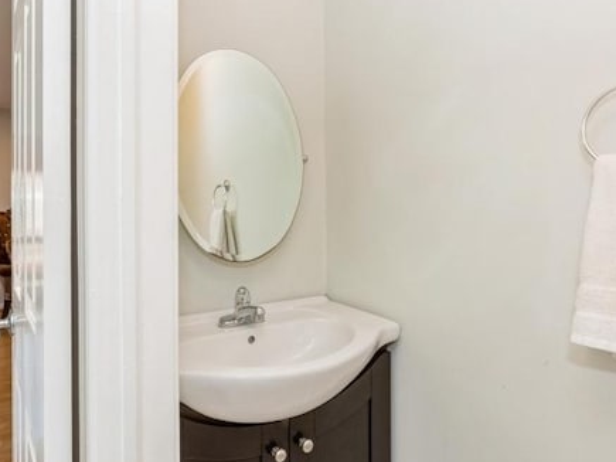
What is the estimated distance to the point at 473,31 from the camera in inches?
40.9

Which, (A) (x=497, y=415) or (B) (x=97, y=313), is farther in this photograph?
(A) (x=497, y=415)

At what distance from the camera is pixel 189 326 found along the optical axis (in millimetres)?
1194

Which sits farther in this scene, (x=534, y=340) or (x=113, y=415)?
(x=534, y=340)

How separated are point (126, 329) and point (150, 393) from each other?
89mm

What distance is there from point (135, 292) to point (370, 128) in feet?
3.22

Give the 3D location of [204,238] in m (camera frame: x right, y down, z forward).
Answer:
(-0.31, 0.02, 1.26)

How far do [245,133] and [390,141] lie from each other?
17.6 inches

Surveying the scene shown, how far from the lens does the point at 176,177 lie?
54cm

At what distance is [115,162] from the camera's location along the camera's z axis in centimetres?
49

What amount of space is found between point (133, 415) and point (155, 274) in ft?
0.58

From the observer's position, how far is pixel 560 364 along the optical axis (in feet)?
3.04

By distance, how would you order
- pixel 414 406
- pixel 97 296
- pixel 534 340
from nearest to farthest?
pixel 97 296 → pixel 534 340 → pixel 414 406

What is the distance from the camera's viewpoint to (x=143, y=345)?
517mm

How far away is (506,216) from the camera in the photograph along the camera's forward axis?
100 cm

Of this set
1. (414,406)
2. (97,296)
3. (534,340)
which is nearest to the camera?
(97,296)

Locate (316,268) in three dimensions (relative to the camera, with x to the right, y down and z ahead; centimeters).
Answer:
(2, 13, 152)

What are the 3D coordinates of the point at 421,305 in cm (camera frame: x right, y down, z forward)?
(29, 20, 119)

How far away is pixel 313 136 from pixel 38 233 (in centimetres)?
105

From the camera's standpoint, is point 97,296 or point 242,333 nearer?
point 97,296

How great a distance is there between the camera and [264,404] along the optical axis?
904 mm

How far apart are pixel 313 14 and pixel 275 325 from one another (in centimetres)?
105

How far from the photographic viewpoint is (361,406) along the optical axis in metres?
1.15
